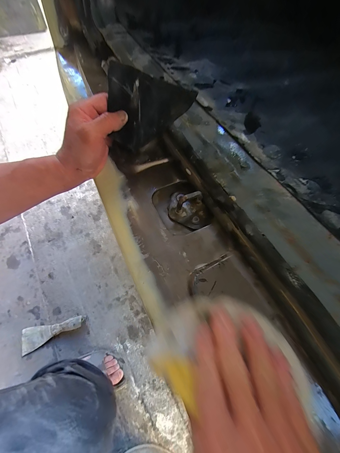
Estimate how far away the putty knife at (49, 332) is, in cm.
62.8
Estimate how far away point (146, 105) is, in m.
0.256
